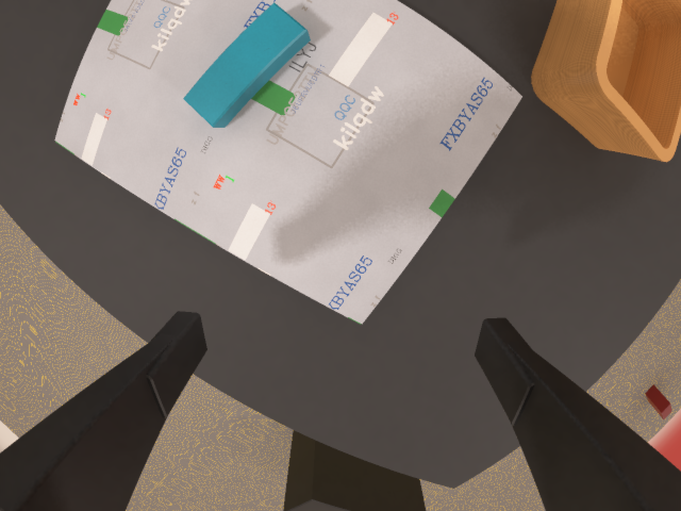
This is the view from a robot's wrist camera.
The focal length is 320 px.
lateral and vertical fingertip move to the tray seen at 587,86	Right 9.7 cm, then up 9.3 cm.
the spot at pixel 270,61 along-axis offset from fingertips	2.7 cm.
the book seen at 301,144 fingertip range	7.7 cm.
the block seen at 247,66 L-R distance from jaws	Left 3.4 cm.
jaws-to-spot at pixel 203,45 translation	Left 5.8 cm, then up 10.8 cm, then forward 4.1 cm.
